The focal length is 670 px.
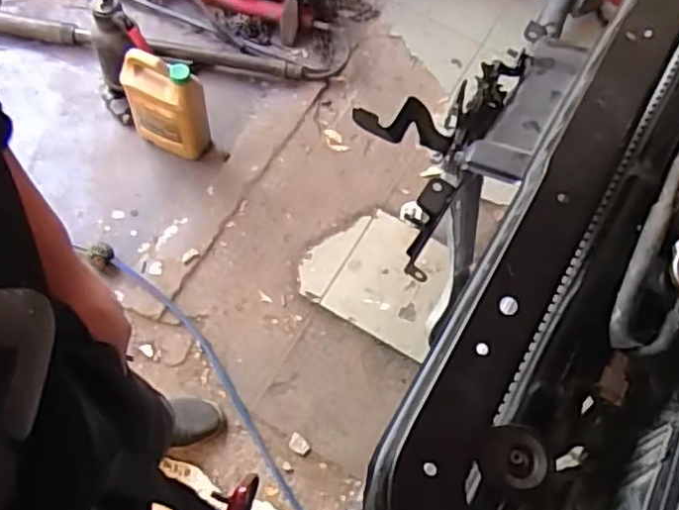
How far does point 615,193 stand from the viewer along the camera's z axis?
60.0 centimetres

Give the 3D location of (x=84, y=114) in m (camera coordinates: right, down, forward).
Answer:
(-0.666, -0.365, 1.741)

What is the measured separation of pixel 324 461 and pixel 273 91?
0.96 m

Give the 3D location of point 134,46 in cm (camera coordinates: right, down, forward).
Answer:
(-47.0, -47.6, 153.8)

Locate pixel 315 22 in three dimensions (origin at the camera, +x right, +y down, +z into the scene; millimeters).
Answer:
(-67, -625, 1836)

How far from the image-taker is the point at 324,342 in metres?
1.54

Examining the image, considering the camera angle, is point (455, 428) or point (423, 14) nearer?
point (455, 428)

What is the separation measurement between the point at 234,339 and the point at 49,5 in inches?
41.38

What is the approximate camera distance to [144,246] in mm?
1615

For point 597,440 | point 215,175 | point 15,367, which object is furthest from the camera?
point 215,175

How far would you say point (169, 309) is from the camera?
1.55m

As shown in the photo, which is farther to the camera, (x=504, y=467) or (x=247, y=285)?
(x=247, y=285)

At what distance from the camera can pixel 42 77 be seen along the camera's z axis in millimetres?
1748

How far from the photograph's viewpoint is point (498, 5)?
74.92 inches

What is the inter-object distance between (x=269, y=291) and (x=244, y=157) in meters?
0.36

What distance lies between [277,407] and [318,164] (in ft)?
2.06

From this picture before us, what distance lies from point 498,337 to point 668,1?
14.25 inches

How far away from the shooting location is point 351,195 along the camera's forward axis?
1.70 metres

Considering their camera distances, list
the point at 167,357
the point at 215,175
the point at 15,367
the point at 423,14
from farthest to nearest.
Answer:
1. the point at 423,14
2. the point at 215,175
3. the point at 167,357
4. the point at 15,367

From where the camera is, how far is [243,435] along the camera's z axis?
146.7 centimetres

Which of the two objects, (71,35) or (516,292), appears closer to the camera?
(516,292)

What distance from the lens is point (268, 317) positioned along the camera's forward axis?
61.34 inches

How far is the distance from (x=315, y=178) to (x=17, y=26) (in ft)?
2.94
